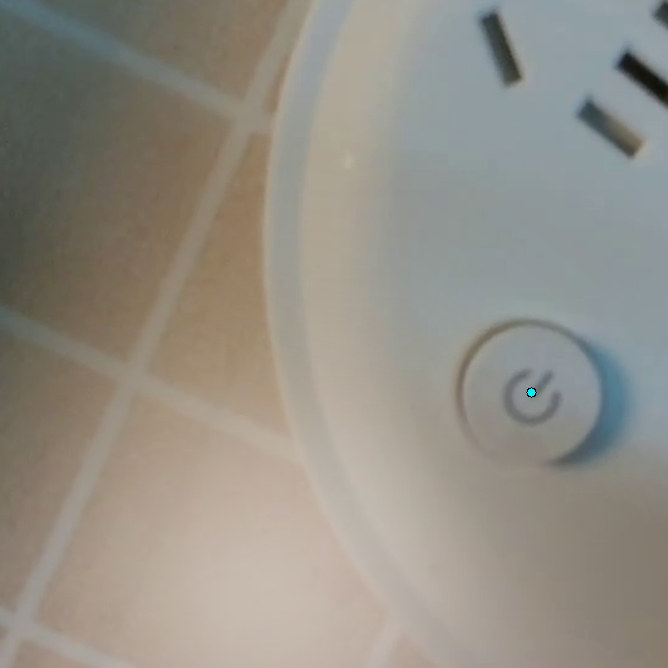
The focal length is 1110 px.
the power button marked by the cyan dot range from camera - 0.12 m
